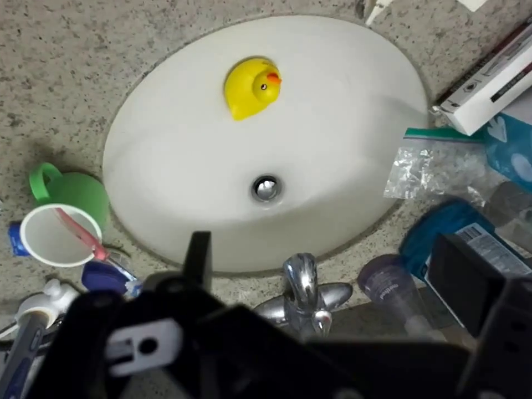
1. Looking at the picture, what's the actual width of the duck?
Maybe 6.7 cm.
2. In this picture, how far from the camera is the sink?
About 51.1 cm from the camera.
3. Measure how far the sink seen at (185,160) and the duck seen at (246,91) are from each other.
~11.6 cm
